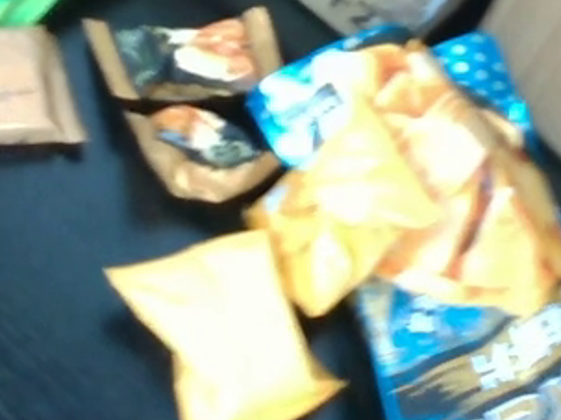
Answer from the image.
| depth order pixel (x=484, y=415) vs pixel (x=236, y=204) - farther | Pixel (x=236, y=204). |
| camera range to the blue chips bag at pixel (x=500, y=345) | 18.3 inches. |
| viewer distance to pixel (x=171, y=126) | 19.9 inches. |
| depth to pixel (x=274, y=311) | 18.5 inches. |
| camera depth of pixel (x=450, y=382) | 17.9 inches. |
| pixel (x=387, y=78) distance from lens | 19.9 inches. |
